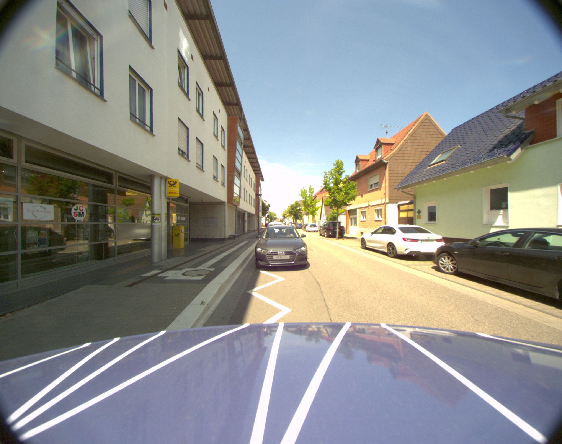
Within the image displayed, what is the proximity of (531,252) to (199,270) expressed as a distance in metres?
8.18

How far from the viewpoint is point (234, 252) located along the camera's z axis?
10.3m

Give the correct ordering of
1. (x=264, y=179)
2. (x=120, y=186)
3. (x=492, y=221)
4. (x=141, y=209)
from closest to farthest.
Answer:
1. (x=120, y=186)
2. (x=492, y=221)
3. (x=141, y=209)
4. (x=264, y=179)

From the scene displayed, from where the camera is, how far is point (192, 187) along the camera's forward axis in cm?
932

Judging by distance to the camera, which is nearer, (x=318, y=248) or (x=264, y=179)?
(x=318, y=248)

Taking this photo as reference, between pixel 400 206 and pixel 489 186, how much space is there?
25.5 ft

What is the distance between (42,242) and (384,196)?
65.1ft

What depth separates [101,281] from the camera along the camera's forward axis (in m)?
5.06

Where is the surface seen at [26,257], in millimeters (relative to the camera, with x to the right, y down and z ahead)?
(-5625, 721, 4335)

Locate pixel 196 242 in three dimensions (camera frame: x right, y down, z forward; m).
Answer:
(-6.56, 1.43, 15.13)

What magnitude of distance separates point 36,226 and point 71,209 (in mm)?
946

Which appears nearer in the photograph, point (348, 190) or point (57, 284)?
point (57, 284)

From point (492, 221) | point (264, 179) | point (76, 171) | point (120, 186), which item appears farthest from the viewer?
point (264, 179)

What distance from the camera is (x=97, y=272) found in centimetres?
569

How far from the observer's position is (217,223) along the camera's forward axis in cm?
1531

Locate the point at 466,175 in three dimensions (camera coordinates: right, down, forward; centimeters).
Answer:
(938, -247, 1005)

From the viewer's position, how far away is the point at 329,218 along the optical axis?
3212cm

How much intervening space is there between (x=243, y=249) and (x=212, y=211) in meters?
5.68

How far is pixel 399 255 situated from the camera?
7.98 meters

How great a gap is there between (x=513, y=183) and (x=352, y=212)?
17.4m

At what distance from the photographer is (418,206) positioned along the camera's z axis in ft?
44.0

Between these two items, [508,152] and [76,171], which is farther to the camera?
[508,152]

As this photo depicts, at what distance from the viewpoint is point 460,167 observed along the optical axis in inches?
378
